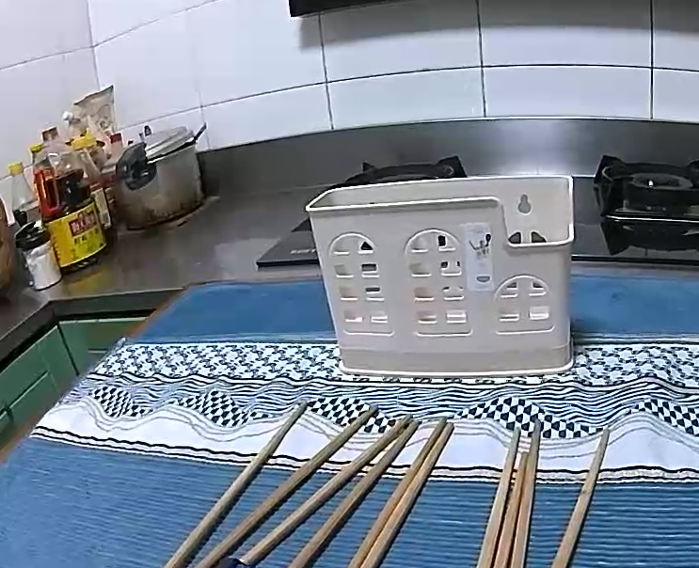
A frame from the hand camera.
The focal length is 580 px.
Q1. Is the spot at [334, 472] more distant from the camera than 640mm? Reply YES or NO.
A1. NO

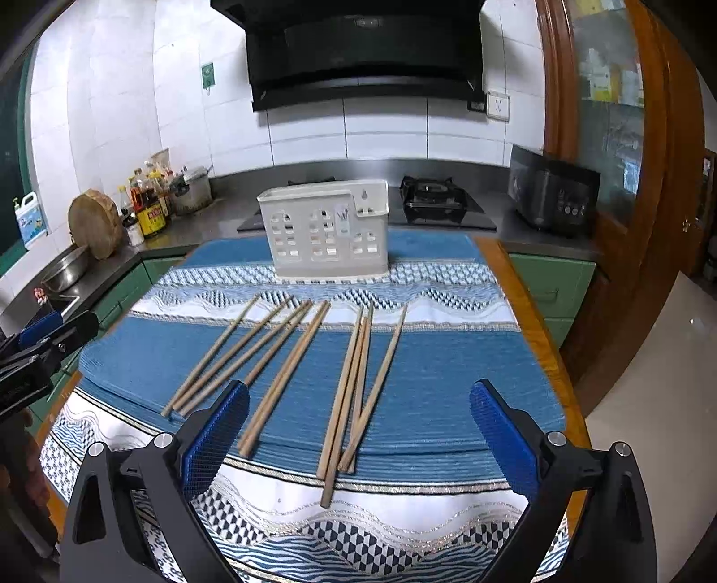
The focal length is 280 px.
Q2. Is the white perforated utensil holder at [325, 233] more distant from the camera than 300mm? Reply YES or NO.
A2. YES

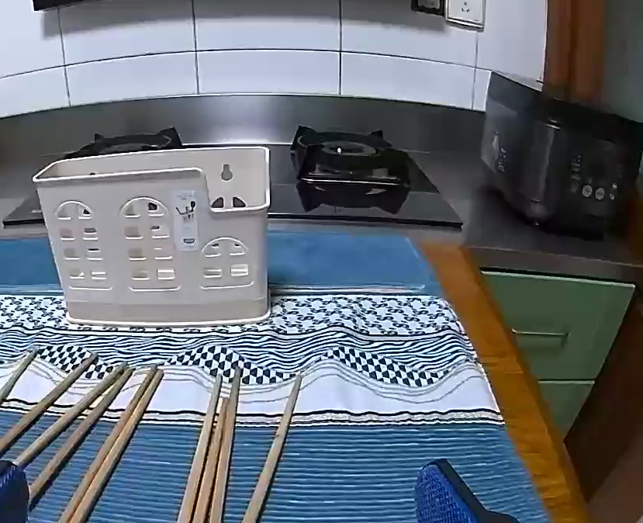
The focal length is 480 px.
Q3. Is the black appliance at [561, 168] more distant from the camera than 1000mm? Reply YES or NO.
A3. NO

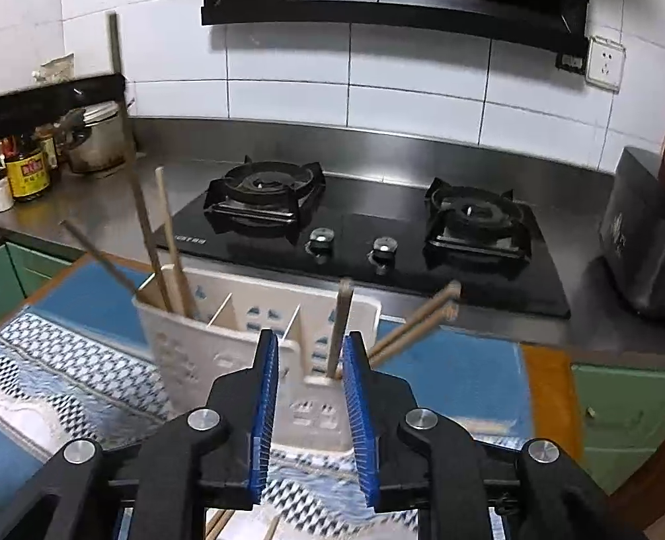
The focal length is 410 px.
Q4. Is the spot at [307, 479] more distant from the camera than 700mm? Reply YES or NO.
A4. NO

